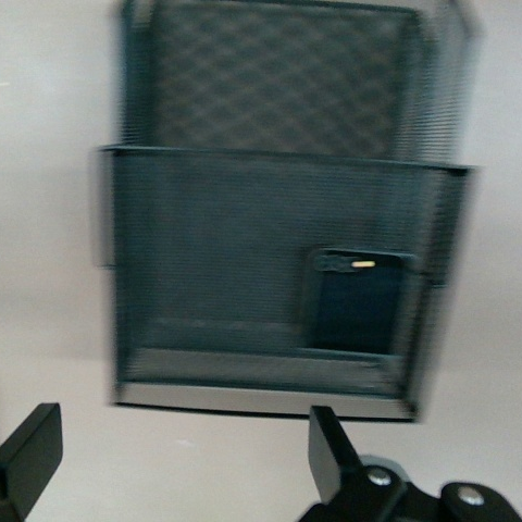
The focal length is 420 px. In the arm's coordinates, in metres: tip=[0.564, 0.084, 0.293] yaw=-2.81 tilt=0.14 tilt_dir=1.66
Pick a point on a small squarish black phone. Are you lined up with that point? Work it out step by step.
Small squarish black phone: pixel (356, 306)
Where the gripper would land: (212, 250)
Offset right in the picture ≈ 0.112 m
Offset up in the picture ≈ -0.011 m
Picture right, in the arm's axes = (cos(yaw), sin(yaw)) = (cos(-2.81), sin(-2.81)) = (-0.946, -0.326)
Picture up, in the arm's axes = (-sin(yaw), cos(yaw)) = (0.326, -0.946)
Move = offset right · picture right + offset up · picture up = 0.112 · (-0.946, -0.326) + (-0.011) · (0.326, -0.946) = (-0.110, -0.026) m
Goal = tip + move = (0.564, 0.084) + (-0.110, -0.026) = (0.454, 0.058) m
Distance to move = √((-0.110)² + (-0.026)²) = 0.113 m
Lined up (within 0.02 m)? 0.113 ≥ 0.02, so no
